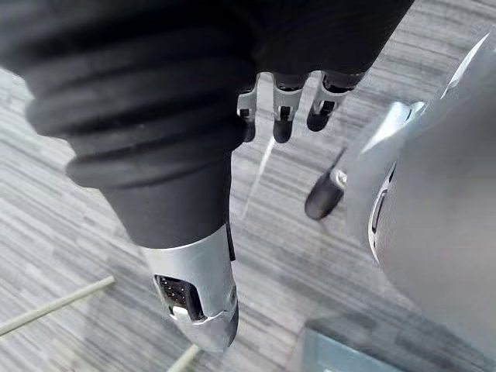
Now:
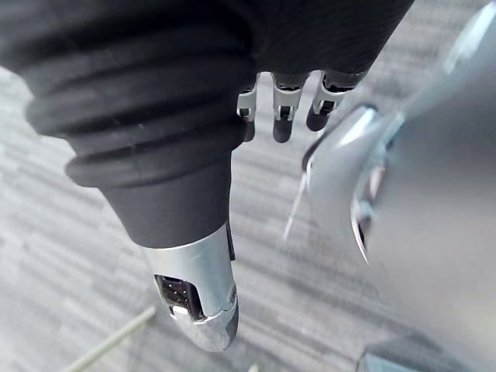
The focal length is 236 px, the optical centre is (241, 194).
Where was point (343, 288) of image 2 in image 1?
[291, 267]
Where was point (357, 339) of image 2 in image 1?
[300, 315]
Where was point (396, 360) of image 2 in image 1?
[332, 336]
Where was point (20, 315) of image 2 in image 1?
out of view
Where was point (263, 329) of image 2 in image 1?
hidden
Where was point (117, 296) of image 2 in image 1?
[78, 264]
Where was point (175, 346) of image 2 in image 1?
[131, 314]
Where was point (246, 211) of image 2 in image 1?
hidden
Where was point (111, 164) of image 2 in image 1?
on the gripper
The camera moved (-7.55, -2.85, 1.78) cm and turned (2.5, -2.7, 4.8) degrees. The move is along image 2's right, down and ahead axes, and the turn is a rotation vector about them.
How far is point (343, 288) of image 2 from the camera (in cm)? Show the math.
Match in image 1: (291, 267)
Lens distortion: small
Corrected for the turn = (291, 267) rotated by (-2.5, 2.7, -4.8) degrees = (310, 274)
Disparity in x = 310 - 343 = -33 px
Pixels from centre = 310 - 241 = 69 px
Depth = (focal length * move right - pixels from centre * move ahead) / disparity = (236 * (-7.55) - 69 * 1.78) / (-33) = (-1781.8 - 122.82) / (-33) = -1904.62 / (-33) = 57.7 cm
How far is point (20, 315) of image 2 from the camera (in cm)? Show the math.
Match in image 1: out of view, so can't triangulate
Depth by eye: about 97.0 cm
